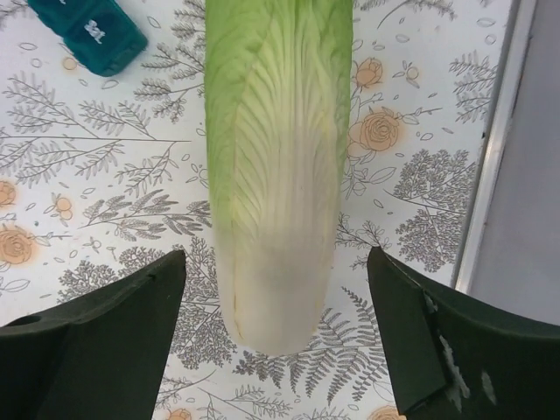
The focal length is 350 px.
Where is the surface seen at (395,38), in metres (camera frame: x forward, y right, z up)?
(0.228, 0.077, 0.117)

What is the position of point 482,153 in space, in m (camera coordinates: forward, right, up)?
(0.242, 0.144, 0.043)

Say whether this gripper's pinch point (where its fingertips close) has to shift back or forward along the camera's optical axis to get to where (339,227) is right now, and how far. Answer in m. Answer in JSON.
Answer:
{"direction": "forward", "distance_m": 0.102}

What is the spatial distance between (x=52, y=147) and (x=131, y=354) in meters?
0.206

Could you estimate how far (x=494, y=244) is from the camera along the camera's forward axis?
0.838 ft

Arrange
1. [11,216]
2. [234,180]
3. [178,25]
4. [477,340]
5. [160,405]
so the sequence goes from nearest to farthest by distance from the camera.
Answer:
[477,340]
[234,180]
[178,25]
[11,216]
[160,405]

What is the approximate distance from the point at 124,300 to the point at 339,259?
7.32 inches

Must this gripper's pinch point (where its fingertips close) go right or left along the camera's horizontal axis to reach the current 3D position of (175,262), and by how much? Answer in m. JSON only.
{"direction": "left", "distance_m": 0.039}

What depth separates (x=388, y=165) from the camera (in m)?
0.243

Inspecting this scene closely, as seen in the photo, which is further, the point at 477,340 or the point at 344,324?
the point at 344,324

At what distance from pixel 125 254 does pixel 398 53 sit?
0.786 feet

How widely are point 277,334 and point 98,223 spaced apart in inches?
6.10

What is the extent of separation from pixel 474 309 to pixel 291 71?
11.9cm

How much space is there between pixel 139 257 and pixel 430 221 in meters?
0.216

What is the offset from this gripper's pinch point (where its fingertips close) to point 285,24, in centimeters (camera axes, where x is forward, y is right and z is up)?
(0.1, 0.4, 10.2)

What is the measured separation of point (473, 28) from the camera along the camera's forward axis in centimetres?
22.7

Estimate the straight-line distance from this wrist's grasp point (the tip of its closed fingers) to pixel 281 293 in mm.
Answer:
42

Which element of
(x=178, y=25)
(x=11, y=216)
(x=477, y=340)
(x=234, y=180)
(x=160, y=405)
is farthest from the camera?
(x=160, y=405)

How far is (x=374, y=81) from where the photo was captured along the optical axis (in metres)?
0.233

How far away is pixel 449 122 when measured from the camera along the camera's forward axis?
238 mm

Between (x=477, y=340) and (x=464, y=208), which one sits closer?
(x=477, y=340)

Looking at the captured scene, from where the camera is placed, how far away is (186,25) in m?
0.226

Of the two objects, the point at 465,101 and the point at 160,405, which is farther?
the point at 160,405

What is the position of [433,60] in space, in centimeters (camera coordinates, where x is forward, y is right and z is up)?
(23.1, 10.4, 10.4)

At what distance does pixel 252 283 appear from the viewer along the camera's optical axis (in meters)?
0.183

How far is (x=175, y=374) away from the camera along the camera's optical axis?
273mm

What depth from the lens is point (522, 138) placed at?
241mm
